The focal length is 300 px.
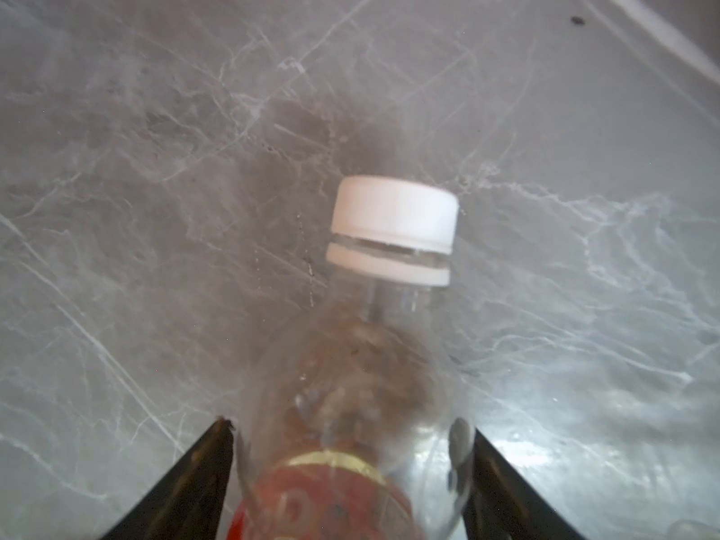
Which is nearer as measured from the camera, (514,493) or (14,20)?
(514,493)

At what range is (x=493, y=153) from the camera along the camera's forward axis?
0.102 metres

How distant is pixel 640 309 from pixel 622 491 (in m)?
0.059

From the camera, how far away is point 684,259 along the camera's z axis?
100 mm

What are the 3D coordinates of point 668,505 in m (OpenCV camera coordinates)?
(0.102, 0.073, 0.108)

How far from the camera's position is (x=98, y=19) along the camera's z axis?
10.9cm

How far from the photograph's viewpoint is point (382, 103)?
0.103 metres

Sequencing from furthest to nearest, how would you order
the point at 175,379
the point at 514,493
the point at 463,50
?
1. the point at 175,379
2. the point at 463,50
3. the point at 514,493

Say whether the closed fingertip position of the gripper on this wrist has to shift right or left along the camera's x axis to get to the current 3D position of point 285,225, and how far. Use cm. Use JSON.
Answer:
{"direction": "left", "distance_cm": 2.1}

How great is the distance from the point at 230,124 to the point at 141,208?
1.90 inches

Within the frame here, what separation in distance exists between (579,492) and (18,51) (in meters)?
0.266

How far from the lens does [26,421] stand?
0.132m

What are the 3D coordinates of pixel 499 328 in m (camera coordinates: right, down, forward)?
(0.047, 0.019, 0.107)

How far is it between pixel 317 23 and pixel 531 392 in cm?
14.0

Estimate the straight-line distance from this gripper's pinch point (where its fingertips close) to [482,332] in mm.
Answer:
58

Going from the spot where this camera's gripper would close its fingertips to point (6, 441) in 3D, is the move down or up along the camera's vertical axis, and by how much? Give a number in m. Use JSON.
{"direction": "down", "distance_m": 0.027}

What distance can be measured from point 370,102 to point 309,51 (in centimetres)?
2.7

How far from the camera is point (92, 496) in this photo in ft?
0.434

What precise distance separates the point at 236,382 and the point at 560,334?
0.119 m

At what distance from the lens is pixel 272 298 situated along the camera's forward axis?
0.374 ft

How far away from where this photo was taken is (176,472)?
69mm

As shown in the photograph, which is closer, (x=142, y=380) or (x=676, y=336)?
(x=676, y=336)

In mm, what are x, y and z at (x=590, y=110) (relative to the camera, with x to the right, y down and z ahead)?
(71, -46, 98)

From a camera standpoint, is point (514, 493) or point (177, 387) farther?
point (177, 387)

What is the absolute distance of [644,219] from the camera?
10.0cm

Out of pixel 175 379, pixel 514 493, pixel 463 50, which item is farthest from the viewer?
pixel 175 379

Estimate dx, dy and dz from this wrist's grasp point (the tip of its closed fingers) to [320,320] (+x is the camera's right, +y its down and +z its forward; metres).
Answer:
(-0.009, -0.032, 0.018)
